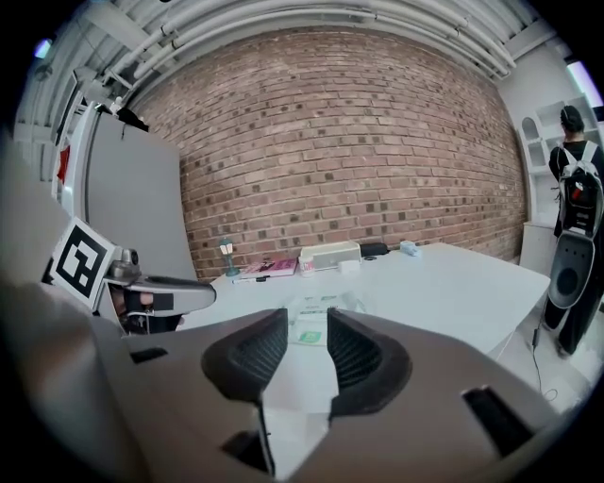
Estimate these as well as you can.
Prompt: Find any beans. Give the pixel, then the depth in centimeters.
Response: I'd need a view that shows the beans, and this one doesn't.

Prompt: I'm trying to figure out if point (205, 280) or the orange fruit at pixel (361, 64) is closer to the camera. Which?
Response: I can't find the orange fruit in this picture.

